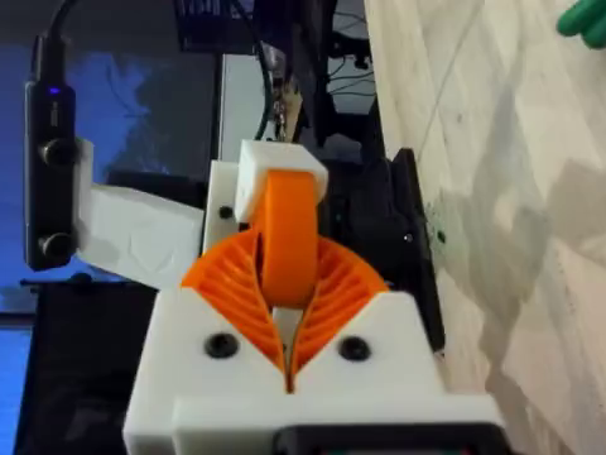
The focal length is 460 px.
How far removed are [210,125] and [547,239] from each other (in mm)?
2610

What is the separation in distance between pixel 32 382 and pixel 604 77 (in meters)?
1.927

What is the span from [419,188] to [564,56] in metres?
0.199

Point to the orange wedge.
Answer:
[288,238]

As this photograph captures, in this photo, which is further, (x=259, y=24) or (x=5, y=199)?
(x=5, y=199)

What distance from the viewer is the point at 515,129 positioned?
307 millimetres

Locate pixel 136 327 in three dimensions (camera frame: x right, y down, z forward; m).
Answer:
(-0.670, 0.405, 1.835)

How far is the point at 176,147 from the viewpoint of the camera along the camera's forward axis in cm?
262.8

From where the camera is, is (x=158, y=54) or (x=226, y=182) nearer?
(x=226, y=182)

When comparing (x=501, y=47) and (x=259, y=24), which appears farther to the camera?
(x=259, y=24)

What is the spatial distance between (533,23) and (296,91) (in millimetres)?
1775

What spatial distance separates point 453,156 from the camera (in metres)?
0.386

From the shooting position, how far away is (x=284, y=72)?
2.380 m

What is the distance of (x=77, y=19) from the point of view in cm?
278.6

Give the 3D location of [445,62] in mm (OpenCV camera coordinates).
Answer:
(123, -143, 406)

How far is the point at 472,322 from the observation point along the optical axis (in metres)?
0.351

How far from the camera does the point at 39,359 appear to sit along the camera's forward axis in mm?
1690

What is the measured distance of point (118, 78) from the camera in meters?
2.706
